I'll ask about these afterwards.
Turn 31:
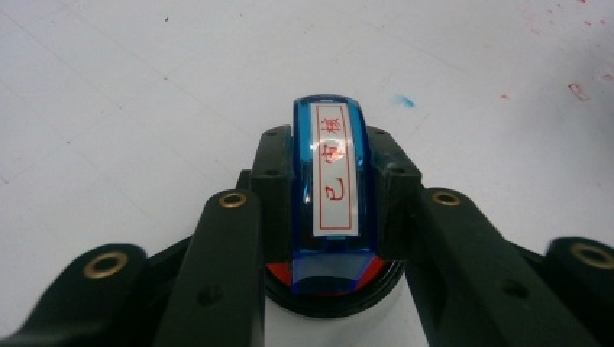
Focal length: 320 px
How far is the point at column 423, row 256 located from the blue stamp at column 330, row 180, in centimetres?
3.1 cm.

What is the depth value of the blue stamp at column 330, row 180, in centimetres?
9.0 cm.

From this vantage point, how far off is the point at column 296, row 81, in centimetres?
18.3 cm.

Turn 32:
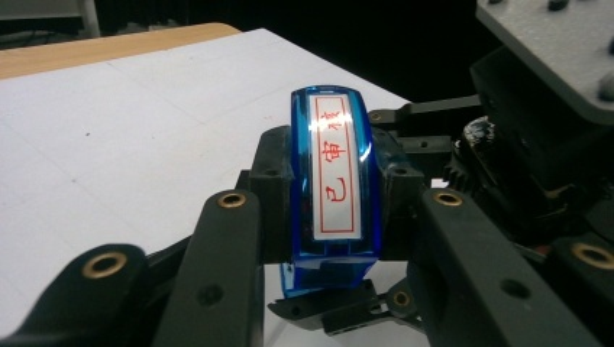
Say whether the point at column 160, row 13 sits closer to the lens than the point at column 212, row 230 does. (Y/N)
N.

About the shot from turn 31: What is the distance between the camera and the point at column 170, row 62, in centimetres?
18.7 cm.

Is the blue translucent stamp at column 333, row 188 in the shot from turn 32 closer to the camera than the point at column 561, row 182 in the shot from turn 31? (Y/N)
Y.

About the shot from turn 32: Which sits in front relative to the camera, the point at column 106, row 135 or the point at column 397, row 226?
The point at column 397, row 226.

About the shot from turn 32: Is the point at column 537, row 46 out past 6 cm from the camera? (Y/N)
Y.

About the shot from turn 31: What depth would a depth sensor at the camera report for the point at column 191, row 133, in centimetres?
16.2 cm.

